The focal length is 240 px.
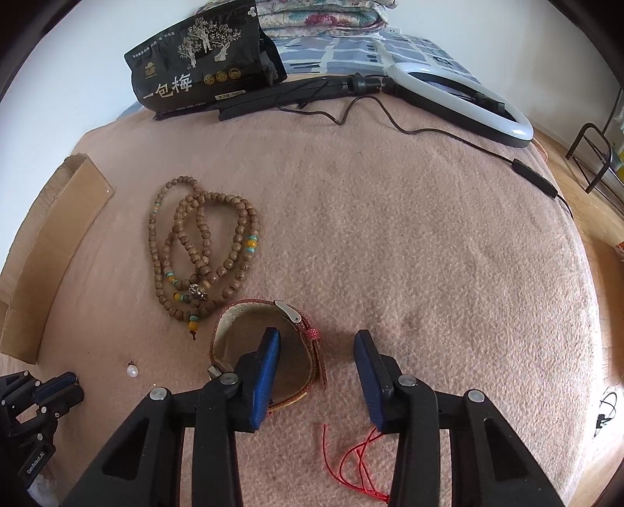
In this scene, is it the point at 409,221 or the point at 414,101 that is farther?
the point at 414,101

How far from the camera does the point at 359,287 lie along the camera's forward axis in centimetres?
13.6

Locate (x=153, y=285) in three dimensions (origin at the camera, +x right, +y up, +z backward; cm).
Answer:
(-11.6, -1.0, -14.6)

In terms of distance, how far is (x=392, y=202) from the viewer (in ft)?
0.533

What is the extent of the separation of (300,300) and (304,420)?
6.6 cm

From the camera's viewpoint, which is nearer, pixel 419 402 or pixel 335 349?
pixel 419 402

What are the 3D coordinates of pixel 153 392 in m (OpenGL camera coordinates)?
(-0.057, -0.043, -0.063)

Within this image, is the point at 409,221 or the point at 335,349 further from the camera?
the point at 409,221

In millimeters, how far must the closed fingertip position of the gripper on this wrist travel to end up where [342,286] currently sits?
32

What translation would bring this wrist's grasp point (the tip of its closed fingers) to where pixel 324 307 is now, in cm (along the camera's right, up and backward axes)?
(0.5, 1.6, -0.3)

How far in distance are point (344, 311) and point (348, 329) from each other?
1.1 centimetres

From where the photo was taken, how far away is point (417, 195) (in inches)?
6.47

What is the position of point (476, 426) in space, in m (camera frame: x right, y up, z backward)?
(0.049, -0.047, -0.048)

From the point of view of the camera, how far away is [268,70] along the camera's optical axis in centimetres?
21.0

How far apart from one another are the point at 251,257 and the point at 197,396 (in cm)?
9.2

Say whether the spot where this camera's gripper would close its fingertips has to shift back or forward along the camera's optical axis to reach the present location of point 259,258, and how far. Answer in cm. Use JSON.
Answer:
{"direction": "forward", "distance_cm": 1.9}

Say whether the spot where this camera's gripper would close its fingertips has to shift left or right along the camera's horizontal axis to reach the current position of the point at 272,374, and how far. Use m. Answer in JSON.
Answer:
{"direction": "left", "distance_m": 0.019}

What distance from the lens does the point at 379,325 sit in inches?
4.94

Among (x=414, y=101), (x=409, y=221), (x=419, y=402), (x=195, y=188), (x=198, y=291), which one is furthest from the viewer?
(x=414, y=101)

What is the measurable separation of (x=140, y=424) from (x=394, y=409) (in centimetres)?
8.3

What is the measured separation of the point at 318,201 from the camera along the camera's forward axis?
166mm

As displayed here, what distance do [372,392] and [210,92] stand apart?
1.180 feet

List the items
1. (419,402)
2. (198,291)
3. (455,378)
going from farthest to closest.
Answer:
(198,291)
(455,378)
(419,402)

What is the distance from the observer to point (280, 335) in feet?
0.416

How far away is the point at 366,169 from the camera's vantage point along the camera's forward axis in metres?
0.179

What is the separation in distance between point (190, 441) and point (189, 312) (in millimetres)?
80

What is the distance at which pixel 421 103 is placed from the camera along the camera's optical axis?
0.733 ft
